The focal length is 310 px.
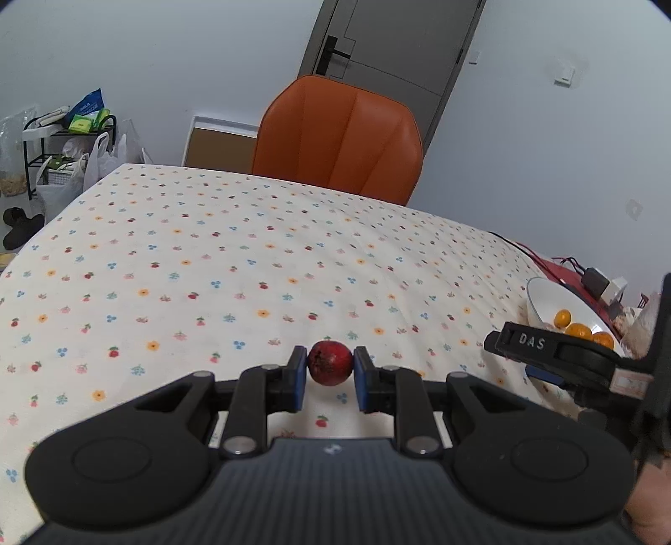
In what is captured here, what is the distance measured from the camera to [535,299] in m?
0.332

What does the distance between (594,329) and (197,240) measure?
1.697 feet

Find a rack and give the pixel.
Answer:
(63, 143)

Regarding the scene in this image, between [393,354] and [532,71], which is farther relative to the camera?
[532,71]

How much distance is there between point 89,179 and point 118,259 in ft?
4.868

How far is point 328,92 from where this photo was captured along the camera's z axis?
0.813 metres

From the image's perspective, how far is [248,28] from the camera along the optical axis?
120.3 centimetres

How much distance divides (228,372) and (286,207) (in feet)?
0.796

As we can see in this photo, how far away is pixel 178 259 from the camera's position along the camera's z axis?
23.4 cm

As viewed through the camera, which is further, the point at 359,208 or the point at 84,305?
the point at 359,208

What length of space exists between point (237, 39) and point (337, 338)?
1.736 metres

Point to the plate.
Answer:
(541,294)

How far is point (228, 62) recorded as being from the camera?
1.306 meters

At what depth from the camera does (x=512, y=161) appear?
1134 millimetres

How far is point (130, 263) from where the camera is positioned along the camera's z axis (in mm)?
212

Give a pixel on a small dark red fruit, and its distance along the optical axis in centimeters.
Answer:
[330,368], 14.3 centimeters

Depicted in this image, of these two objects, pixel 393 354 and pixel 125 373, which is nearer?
pixel 125 373

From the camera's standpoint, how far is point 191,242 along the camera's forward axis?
25.7 cm

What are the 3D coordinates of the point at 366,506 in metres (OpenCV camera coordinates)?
(0.006, 0.039, 0.043)

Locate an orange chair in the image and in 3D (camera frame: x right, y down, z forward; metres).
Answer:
(340, 138), at (0.026, -0.427, 0.879)

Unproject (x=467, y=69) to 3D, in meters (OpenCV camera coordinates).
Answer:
(0.804, -1.243, 1.405)
